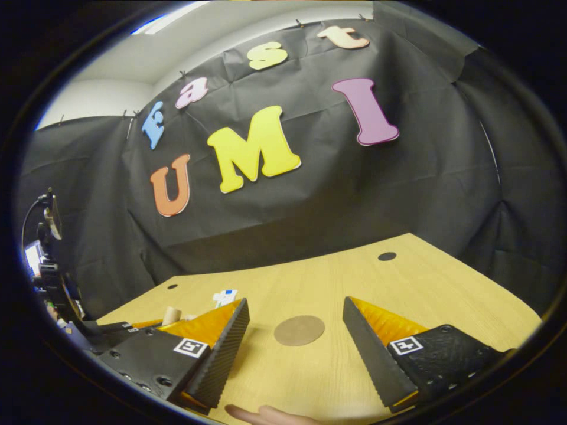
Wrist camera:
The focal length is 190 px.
Tell me the distance from the camera to point <358, 233>.
[A] 41 cm
[B] 59 cm
[C] 87 cm
[B] 59 cm
point <214, 167> or point <296, 198> nearer to camera
[A] point <214, 167>
[B] point <296, 198>
[B] point <296, 198>
Estimate depth: point <400, 125>.
[A] 132 cm
[B] 225 cm
[C] 46 cm
[D] 78 cm
[C] 46 cm
Range to point <343, 326>?
[A] 59 cm
[B] 23 cm
[C] 36 cm
[B] 23 cm
How much distance separates the camera from point <416, 124>?
[A] 77 cm
[B] 25 cm
[C] 43 cm
[D] 136 cm
[C] 43 cm
Say whether point <279, 150> is located less than 100 cm from the camera that shot this.
[A] No
[B] Yes
[B] Yes
